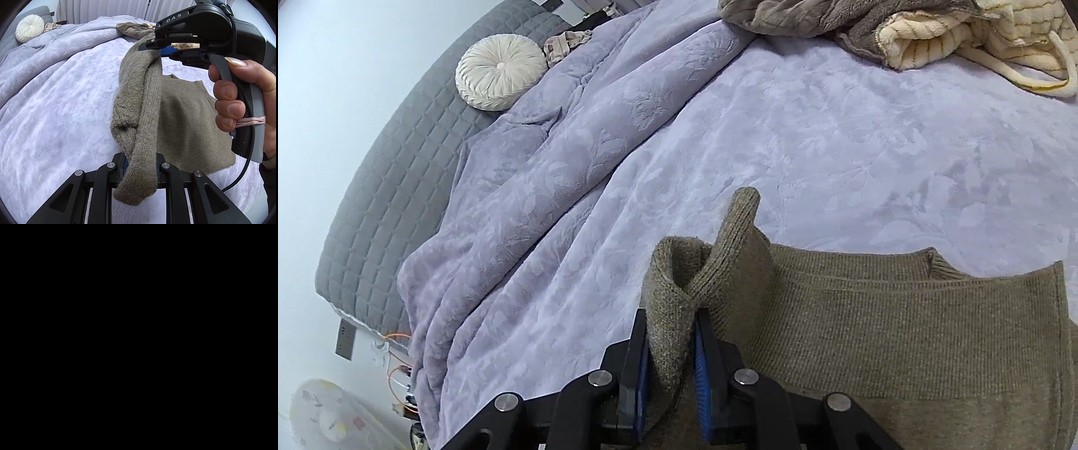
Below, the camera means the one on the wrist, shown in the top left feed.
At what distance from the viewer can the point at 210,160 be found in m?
0.147

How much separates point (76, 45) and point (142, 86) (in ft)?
1.474

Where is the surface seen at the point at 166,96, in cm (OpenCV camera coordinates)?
(6.1, -4.7, 22.5)

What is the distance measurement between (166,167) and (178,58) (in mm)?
145

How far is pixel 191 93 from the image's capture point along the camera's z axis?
0.783 feet

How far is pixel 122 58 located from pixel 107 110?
22.9 cm

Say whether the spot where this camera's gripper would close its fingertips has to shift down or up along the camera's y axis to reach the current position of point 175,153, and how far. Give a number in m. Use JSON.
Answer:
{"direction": "down", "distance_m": 0.025}

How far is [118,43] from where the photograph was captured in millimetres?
424

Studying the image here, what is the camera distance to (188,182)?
0.061 metres

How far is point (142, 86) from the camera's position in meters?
0.102

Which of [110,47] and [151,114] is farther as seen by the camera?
[110,47]

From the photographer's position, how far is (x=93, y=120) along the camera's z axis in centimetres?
20.3

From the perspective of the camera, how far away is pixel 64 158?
6.01 inches

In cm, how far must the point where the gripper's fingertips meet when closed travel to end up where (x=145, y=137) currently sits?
5.5

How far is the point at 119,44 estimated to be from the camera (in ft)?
1.366

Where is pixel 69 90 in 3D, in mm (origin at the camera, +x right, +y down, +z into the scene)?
(-182, -73, 230)

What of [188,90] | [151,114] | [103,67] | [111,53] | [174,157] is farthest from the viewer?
[111,53]

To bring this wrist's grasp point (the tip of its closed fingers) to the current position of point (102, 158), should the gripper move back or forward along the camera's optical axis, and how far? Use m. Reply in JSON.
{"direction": "forward", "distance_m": 0.041}

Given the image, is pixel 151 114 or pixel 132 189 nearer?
pixel 132 189

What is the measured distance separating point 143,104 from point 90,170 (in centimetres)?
15.0

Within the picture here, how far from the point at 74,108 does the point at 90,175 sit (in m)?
0.185

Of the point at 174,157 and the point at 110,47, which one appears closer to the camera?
the point at 174,157

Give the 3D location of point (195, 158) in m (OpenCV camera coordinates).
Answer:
(0.095, 0.068, 0.153)

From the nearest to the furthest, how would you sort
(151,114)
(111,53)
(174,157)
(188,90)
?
(151,114) < (174,157) < (188,90) < (111,53)

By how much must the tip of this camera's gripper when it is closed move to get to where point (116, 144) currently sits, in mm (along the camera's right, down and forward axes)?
(-40, 15, 60)

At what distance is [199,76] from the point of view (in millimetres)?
371

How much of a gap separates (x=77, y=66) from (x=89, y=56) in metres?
0.078
